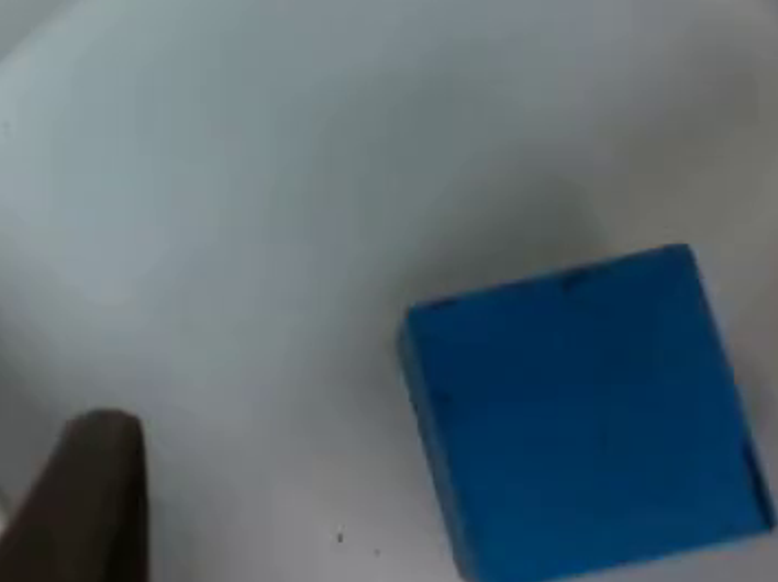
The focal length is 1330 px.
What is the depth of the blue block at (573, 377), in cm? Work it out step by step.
Real span ≈ 4.7 cm
Edge pixels: (549, 275), (618, 563)
Span in the image = √((618 − 549)² + (563 − 275)²) = 296 px
Depth = focal length × real span / span in the image = 1330 × 4.7 / 296 = 21.1 cm
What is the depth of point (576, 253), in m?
0.289
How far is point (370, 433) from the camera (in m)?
0.289
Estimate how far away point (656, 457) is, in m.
0.217
